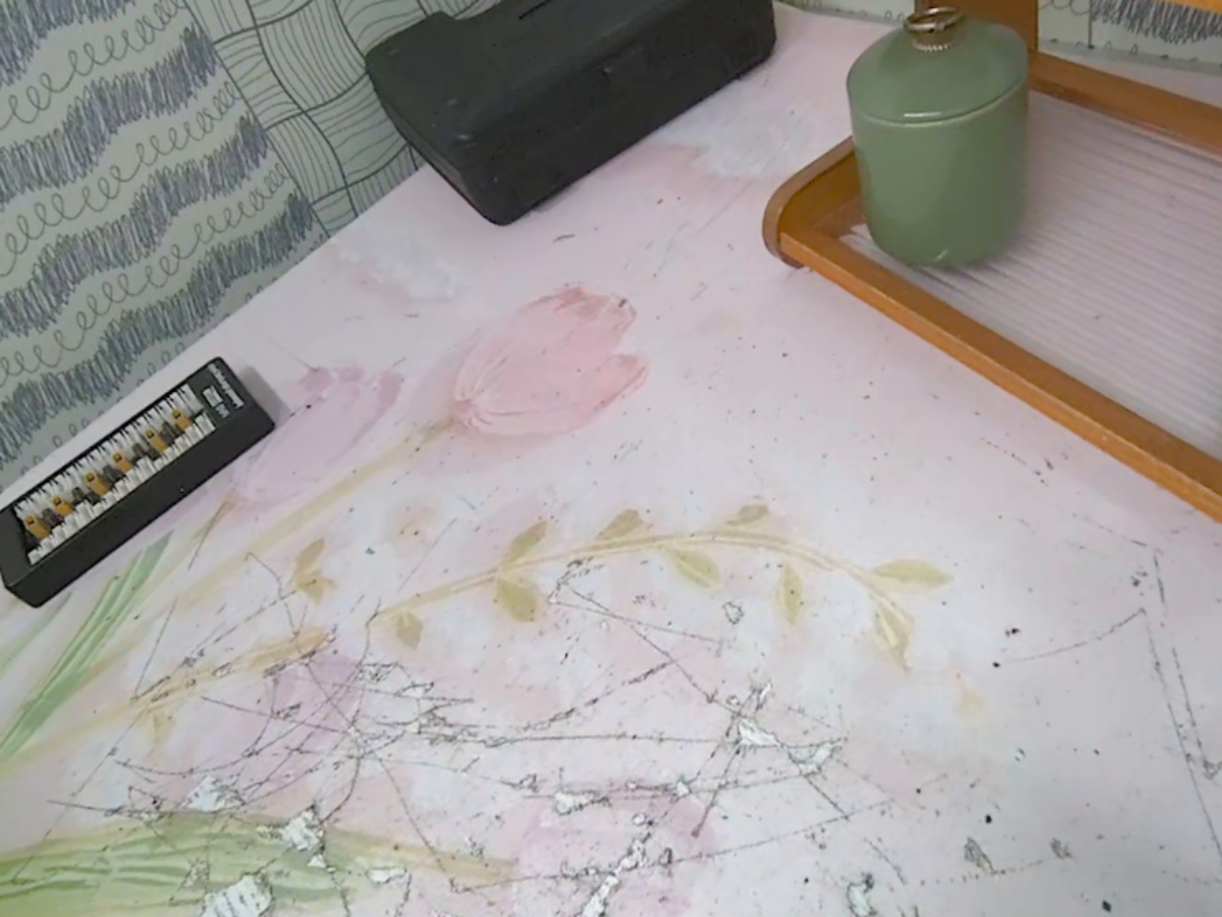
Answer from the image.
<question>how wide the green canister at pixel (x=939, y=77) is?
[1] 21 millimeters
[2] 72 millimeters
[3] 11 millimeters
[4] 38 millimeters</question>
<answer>2</answer>
